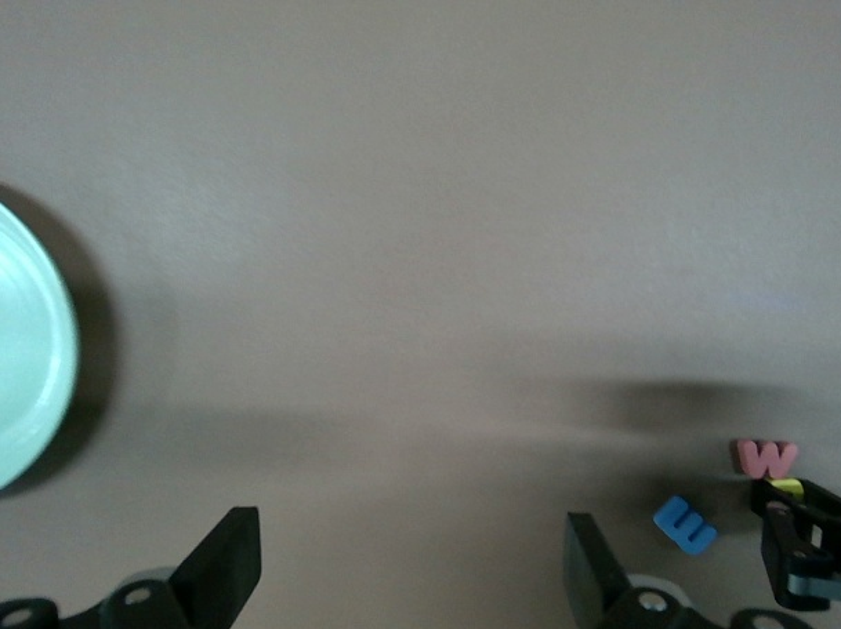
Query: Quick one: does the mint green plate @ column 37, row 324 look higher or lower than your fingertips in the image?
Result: higher
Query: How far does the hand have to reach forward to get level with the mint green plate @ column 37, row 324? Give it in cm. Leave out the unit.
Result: 15.2
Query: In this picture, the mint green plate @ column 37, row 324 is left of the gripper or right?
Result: left
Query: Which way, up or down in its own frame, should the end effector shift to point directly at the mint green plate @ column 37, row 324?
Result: up
